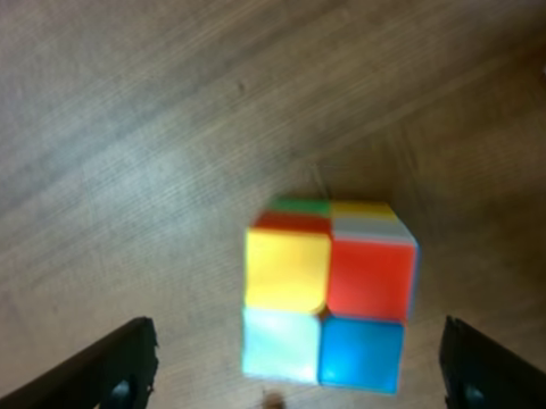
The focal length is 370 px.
Up-down offset from the TCP line to the colour cube at (333, 250), per the wrist camera, in mm? Use a full sentence.
To bring the jaws onto the colour cube at (333, 250) vertically in the wrist view, the gripper should travel 13 mm up.
